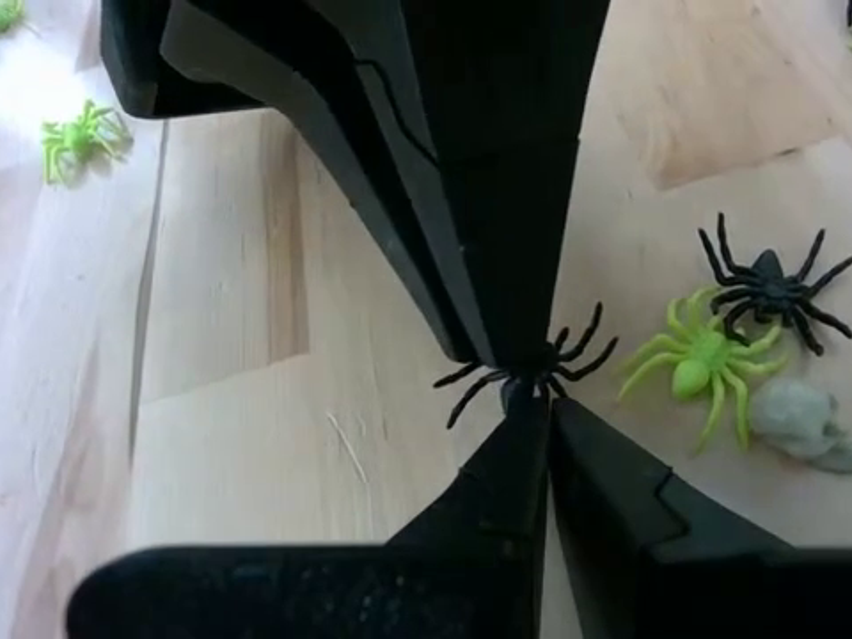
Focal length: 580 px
Suppose the small black spider at column 538, row 373 and the green spider at column 93, row 132 were shifted, keeping their distances from the camera, so it looked straight through both. Which would be at the back, the green spider at column 93, row 132 or the small black spider at column 538, row 373?
1. the small black spider
2. the green spider
2
To drag the green spider at column 93, row 132 away from the small black spider at column 538, row 373, should I pull it leftward in the picture?
1. yes
2. no
1
Suppose the wrist-camera picture is spun 180 degrees. Of the green spider at column 93, row 132 or the small black spider at column 538, row 373, which ends up closer to the image's bottom?
1. the green spider
2. the small black spider
1
If a point cloud filter discards everything nearer than a cutoff distance, which of the small black spider at column 538, row 373 or the green spider at column 93, row 132 could survive while the other is cut?
1. the small black spider
2. the green spider
2
If the robot must leave behind whichever item appears nearer the top of the photo, which of the small black spider at column 538, row 373 or the green spider at column 93, row 132 does it take?
1. the small black spider
2. the green spider
1
If this photo were rotated a quarter turn clockwise, would the green spider at column 93, row 132 end up below or above the small black spider at column 538, row 373?
1. below
2. above
2
